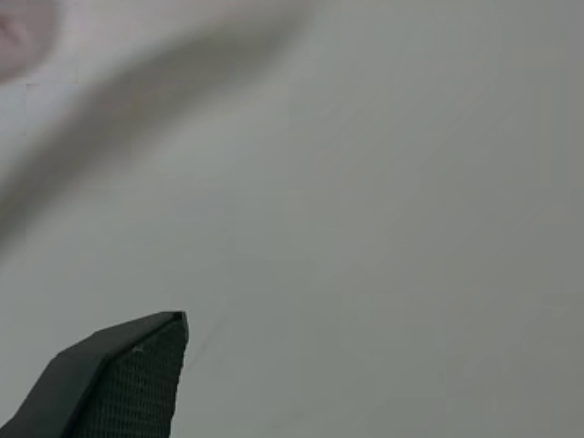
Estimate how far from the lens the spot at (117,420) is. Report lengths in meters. 0.074 meters
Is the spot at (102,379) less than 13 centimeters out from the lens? Yes
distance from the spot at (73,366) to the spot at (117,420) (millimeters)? 9 millimeters
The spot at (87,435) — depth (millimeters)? 66 millimeters
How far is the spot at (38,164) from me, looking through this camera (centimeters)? 43.2 centimeters
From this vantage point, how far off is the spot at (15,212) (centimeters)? 39.2 centimeters
